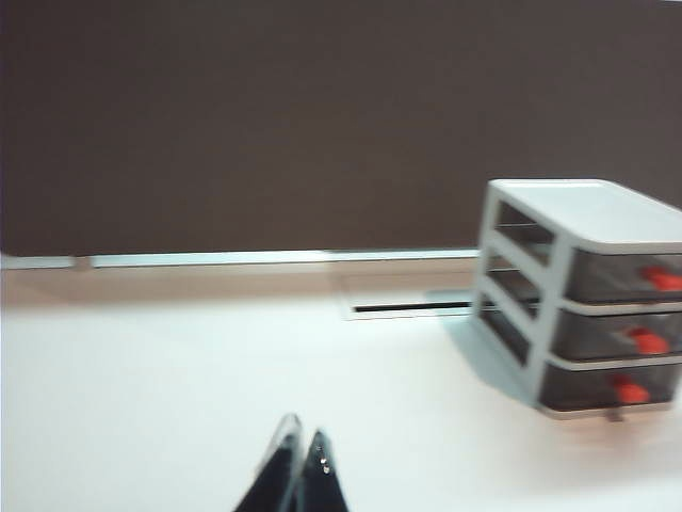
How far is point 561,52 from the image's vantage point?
0.562 meters

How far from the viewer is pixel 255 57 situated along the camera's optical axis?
51.3cm

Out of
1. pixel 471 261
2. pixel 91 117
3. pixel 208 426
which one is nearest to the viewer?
pixel 208 426

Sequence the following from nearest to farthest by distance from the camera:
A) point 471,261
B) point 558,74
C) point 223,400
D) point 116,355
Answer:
1. point 223,400
2. point 116,355
3. point 558,74
4. point 471,261

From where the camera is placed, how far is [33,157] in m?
0.526

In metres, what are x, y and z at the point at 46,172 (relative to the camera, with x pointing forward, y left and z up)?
(0.535, 0.334, 0.094)

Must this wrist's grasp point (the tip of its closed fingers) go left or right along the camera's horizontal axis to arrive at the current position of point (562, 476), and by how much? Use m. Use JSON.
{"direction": "right", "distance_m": 0.160}

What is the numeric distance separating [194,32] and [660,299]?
48.7 cm

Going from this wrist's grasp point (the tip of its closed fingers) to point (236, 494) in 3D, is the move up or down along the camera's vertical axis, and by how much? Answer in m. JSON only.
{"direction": "down", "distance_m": 0.117}

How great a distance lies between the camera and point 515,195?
432 mm

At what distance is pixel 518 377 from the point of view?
435 millimetres

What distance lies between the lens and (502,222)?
0.464 meters

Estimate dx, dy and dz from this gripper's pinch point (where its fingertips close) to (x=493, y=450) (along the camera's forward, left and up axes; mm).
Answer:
(269, -117, -107)

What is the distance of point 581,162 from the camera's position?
0.634m

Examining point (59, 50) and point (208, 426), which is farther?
point (59, 50)

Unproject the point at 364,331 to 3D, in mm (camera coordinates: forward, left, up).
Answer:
(507, -16, -78)

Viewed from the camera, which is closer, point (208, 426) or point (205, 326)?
point (208, 426)

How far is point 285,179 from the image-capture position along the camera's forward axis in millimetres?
581

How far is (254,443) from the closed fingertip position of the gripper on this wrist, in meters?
0.290

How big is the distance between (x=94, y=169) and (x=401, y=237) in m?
0.375

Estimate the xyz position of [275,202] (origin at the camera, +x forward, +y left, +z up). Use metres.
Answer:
(0.593, 0.092, 0.068)

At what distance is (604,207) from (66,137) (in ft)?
1.763

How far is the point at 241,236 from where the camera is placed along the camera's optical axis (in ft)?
1.996

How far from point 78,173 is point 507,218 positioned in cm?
46.2

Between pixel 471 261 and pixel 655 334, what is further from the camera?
pixel 471 261

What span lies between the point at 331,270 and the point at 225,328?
0.599ft

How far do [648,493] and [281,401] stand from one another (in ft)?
0.902
